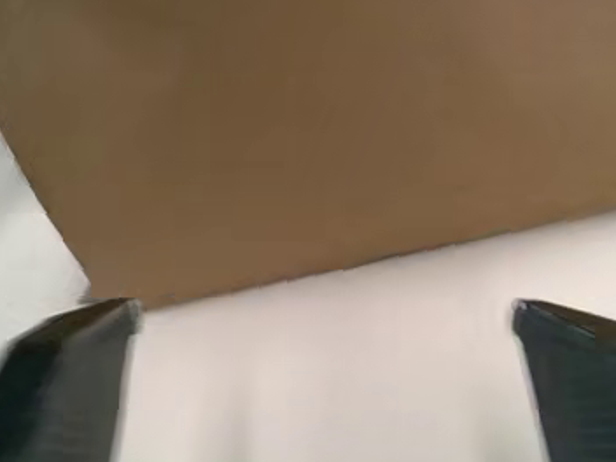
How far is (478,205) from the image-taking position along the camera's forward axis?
18.6 cm

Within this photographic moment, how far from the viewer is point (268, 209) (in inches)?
7.65

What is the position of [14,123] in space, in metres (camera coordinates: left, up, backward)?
(0.079, 0.029, -0.185)

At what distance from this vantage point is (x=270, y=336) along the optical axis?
0.644ft

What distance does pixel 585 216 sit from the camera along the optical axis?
18.4cm

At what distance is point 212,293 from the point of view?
216 mm

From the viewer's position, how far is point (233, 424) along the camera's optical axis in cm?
17.9

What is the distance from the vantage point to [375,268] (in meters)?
0.200

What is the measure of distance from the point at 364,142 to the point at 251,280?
0.060 meters

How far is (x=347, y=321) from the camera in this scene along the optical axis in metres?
0.189

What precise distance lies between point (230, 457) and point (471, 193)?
0.093 meters

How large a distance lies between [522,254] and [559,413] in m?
0.096

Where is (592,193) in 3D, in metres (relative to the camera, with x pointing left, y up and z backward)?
(-0.073, 0.009, -0.180)

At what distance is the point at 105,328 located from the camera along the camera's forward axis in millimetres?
89

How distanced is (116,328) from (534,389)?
6.0 cm

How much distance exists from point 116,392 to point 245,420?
0.090 meters

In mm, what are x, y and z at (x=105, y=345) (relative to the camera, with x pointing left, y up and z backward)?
(26, -15, -88)
